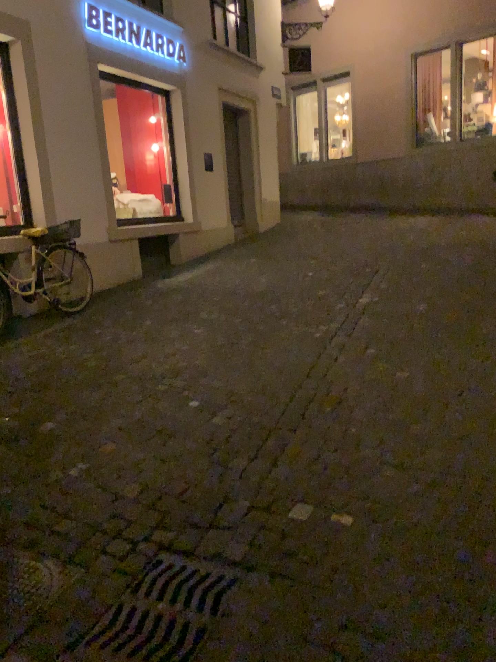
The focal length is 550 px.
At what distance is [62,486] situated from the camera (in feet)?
8.65

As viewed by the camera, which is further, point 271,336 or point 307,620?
point 271,336

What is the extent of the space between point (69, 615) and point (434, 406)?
2.12m

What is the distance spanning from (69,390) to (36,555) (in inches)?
65.6

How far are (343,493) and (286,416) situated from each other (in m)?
0.89

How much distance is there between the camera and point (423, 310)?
16.3 feet

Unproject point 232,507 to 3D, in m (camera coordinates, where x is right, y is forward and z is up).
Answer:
(-0.06, 2.41, -0.81)

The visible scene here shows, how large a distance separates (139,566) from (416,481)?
1.21 metres

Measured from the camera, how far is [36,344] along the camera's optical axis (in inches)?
186

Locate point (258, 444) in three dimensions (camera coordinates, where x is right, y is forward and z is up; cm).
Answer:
(6, 294, -65)

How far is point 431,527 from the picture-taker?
208cm

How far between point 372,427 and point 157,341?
7.47 ft

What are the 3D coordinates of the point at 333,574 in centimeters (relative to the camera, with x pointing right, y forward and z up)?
(30, 192, -88)

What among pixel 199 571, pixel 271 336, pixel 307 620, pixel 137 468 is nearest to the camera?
pixel 307 620

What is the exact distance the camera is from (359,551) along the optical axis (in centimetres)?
201

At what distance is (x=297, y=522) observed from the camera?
7.34 ft

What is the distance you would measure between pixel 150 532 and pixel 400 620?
1.06m

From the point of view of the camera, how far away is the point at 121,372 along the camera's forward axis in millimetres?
4023

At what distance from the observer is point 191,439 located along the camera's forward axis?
3.04 metres

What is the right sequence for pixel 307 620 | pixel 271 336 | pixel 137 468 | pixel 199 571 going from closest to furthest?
pixel 307 620, pixel 199 571, pixel 137 468, pixel 271 336

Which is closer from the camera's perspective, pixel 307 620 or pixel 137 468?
pixel 307 620

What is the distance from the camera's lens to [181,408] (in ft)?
11.2
